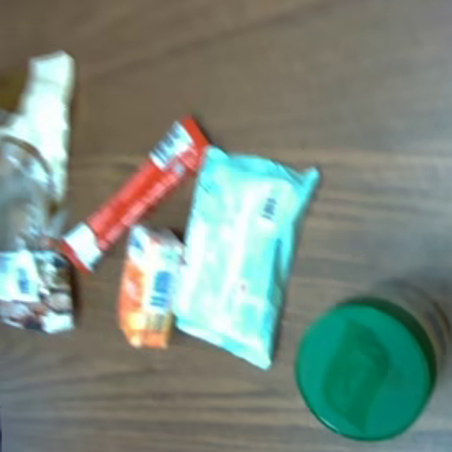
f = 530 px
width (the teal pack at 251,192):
7.2 cm
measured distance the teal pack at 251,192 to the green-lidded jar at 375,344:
13.9 cm
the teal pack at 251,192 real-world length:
12.7 cm
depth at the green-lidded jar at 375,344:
24.7 cm
